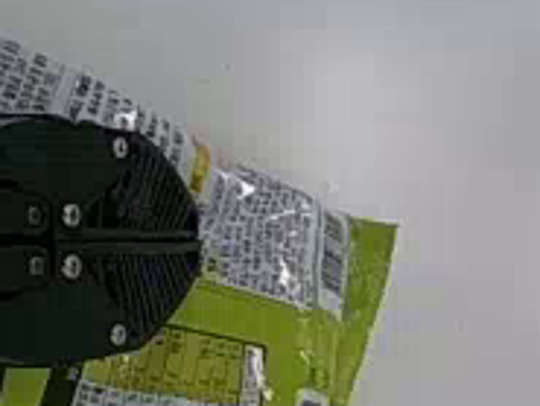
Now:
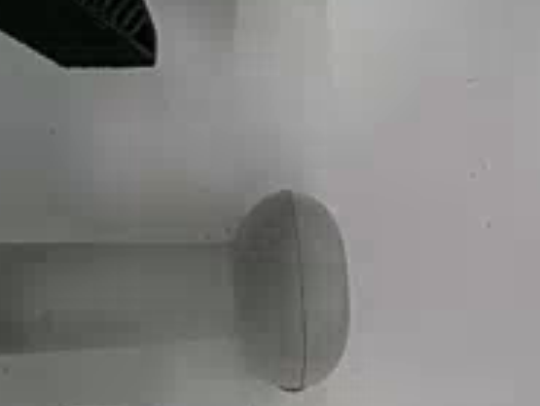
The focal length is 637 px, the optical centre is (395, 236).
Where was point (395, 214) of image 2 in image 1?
out of view
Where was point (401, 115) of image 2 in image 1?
out of view
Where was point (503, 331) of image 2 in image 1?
out of view
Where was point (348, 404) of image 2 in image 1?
out of view
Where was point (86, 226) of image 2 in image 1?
out of view
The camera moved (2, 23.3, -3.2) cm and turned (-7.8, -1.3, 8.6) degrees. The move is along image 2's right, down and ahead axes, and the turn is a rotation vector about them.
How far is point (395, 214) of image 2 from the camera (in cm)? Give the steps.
Match in image 1: out of view, so can't triangulate
Depth ~ 32.1 cm
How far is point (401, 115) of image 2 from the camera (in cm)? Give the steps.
Match in image 1: out of view, so can't triangulate
Depth ~ 33.6 cm
